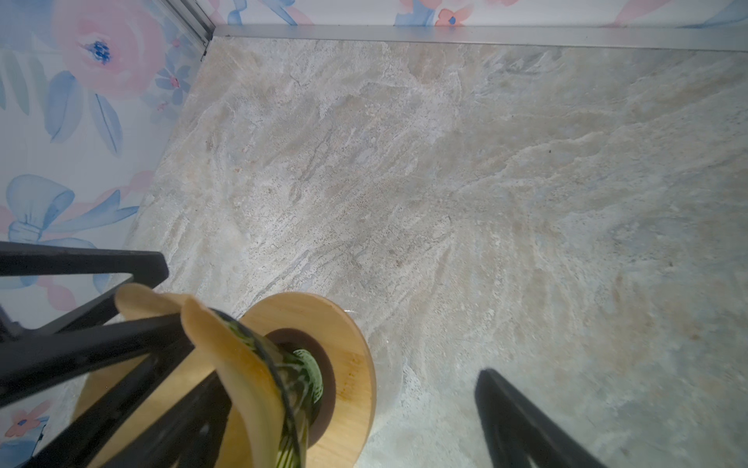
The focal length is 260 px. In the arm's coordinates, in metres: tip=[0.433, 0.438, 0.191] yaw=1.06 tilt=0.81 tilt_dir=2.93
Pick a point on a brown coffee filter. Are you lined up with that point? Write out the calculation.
Brown coffee filter: pixel (210, 336)
Going straight down, the gripper lands at: (404, 342)
Error right in the image ≈ -0.035 m
Error up in the image ≈ 0.016 m
Image right, in the arm's axes = (cos(yaw), sin(yaw)) = (cos(1.06), sin(1.06)) = (0.489, 0.872)
Image up, in the arm's axes = (-sin(yaw), cos(yaw)) = (-0.872, 0.489)
Move = error right × image right + error up × image up = -0.035 × (0.489, 0.872) + 0.016 × (-0.872, 0.489) = (-0.031, -0.023) m
Goal = tip + move = (0.433, 0.438) + (-0.031, -0.023) = (0.402, 0.415) m
Distance to move = √((-0.031)² + (-0.023)²) = 0.039 m
Lined up (within 0.02 m)? 0.039 ≥ 0.02, so no
